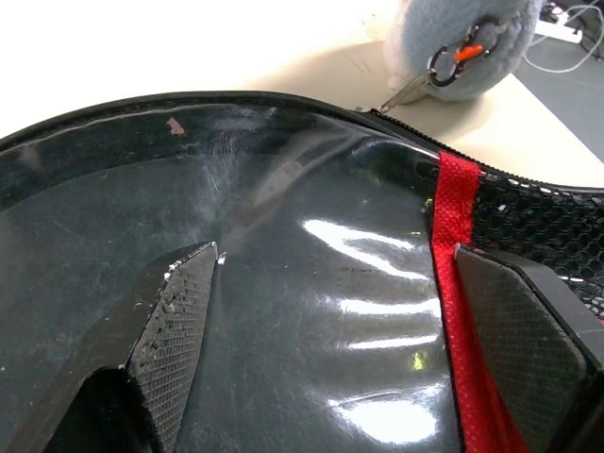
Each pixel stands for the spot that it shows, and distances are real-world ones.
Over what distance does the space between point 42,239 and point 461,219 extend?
12.2cm

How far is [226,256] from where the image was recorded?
10.9 centimetres

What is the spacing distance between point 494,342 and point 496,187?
0.05 meters

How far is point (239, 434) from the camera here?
0.08 meters

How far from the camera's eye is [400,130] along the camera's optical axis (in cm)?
12.2

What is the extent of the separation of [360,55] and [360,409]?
6.38 inches

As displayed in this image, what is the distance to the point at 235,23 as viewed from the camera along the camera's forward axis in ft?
0.64

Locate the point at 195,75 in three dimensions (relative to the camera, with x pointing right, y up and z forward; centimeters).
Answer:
(-4.7, 6.8, 16.4)

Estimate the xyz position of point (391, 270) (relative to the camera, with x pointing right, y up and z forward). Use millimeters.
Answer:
(26, -12, 108)

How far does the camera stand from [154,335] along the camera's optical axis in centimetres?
6.5

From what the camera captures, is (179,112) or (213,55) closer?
(179,112)

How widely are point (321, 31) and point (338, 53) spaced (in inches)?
0.87

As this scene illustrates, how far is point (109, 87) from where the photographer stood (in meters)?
0.15

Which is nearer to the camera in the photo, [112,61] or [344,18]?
[112,61]

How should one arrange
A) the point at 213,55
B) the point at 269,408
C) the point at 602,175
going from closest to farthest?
the point at 269,408
the point at 602,175
the point at 213,55

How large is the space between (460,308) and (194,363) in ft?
0.23

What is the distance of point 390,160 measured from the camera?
0.12 m

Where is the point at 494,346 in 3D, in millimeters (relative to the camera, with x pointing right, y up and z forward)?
(43, -26, 83)

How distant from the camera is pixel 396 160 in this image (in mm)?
115

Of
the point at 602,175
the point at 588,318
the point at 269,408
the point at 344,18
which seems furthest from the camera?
the point at 344,18

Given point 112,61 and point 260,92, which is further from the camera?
point 112,61

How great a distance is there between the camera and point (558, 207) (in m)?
0.11
